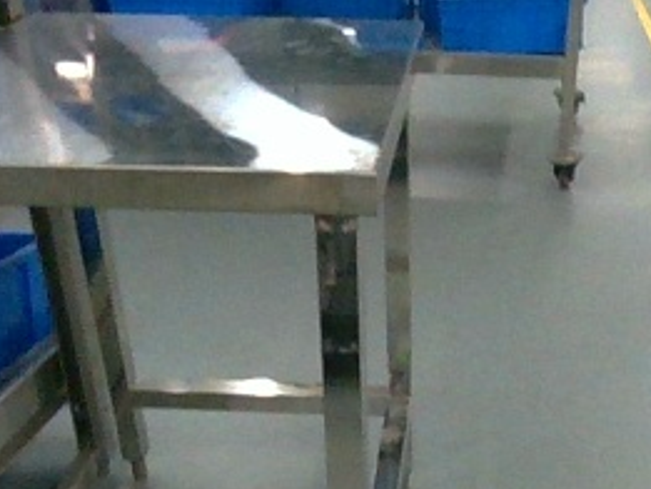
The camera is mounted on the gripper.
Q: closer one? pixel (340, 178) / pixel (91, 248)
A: pixel (340, 178)
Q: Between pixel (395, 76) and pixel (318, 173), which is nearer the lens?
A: pixel (318, 173)
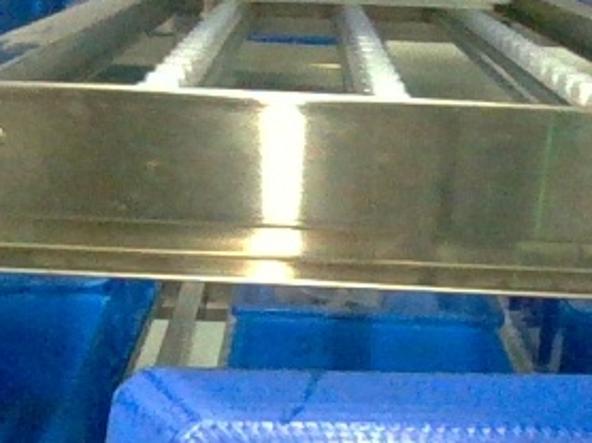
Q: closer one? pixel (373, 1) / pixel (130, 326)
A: pixel (373, 1)
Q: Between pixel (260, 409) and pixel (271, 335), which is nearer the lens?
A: pixel (260, 409)
